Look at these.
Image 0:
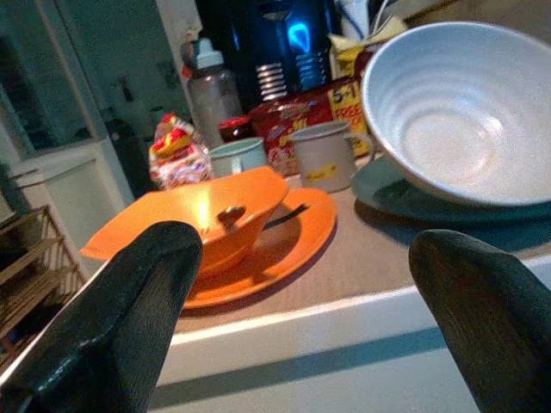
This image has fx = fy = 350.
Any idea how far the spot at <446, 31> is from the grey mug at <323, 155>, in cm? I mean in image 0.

18.6 cm.

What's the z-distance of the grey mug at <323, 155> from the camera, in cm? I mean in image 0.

43.5 cm.

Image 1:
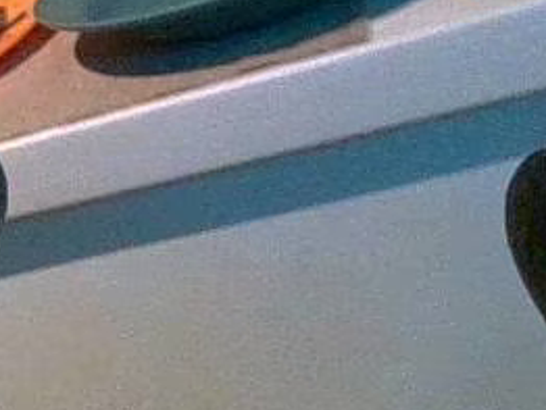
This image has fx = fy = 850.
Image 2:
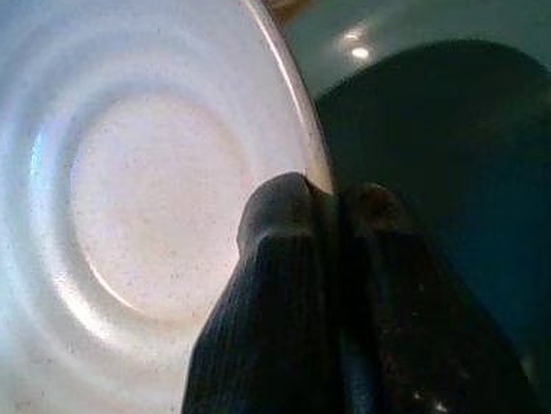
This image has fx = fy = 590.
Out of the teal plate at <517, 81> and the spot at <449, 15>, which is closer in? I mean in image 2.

The teal plate at <517, 81>.

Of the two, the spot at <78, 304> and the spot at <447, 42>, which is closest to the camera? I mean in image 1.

The spot at <447, 42>.

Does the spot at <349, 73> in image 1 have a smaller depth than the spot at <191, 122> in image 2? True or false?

False.

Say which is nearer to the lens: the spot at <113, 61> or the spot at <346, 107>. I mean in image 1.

The spot at <346, 107>.

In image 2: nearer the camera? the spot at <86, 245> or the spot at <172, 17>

The spot at <172, 17>.

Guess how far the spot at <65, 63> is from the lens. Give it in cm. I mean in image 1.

40.9 cm.

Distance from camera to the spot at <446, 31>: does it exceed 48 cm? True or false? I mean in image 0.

False.

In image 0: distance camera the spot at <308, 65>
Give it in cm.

71.0 cm.

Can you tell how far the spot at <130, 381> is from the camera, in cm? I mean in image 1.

43.1 cm.

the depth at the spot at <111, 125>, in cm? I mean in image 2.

16.1 cm.

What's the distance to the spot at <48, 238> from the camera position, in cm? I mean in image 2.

17.8 cm.

